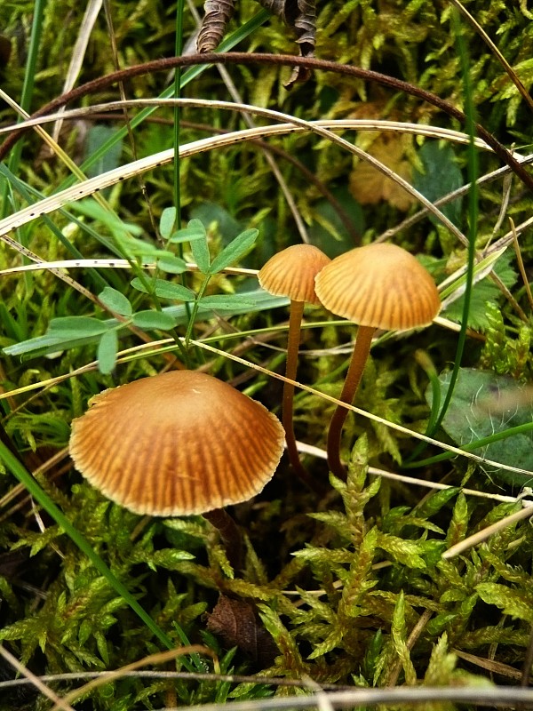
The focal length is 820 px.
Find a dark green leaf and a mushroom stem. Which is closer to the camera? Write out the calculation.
Dark green leaf: at (440, 178), depth ≈ 14.5 cm
Mushroom stem: at (289, 392), depth ≈ 12.3 cm
Comparison: 12.3 < 14.5
Closer to the camera: mushroom stem
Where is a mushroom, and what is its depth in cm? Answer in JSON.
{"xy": [298, 291], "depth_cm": 11.3}
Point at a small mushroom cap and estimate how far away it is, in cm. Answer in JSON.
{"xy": [177, 443], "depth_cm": 10.2}
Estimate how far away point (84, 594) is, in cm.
12.1
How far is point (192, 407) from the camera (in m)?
0.103
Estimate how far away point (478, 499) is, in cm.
12.7
